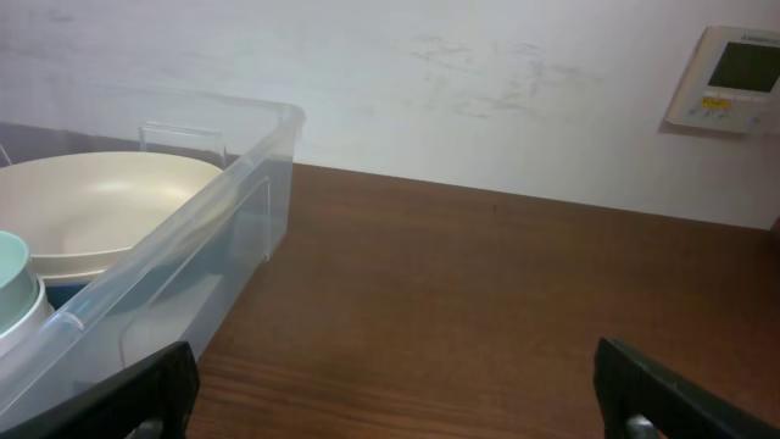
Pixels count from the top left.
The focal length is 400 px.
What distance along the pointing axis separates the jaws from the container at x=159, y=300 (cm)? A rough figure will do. Approx. 10 centimetres
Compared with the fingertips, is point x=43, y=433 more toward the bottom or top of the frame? Bottom
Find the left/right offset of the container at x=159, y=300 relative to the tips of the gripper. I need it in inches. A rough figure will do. 5 inches to the left
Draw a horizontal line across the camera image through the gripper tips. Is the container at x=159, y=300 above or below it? Above
